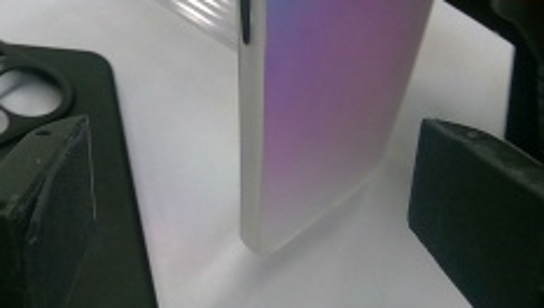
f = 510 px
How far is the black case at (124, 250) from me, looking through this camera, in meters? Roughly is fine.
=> 0.19 m
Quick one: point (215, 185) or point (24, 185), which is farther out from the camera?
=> point (215, 185)
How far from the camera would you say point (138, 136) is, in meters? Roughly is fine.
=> 0.24 m
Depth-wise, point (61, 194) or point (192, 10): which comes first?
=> point (61, 194)
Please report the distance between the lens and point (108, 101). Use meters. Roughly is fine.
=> 0.23 m
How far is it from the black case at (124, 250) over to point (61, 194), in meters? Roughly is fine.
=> 0.11 m
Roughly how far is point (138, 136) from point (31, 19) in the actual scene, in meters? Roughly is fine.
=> 0.09 m
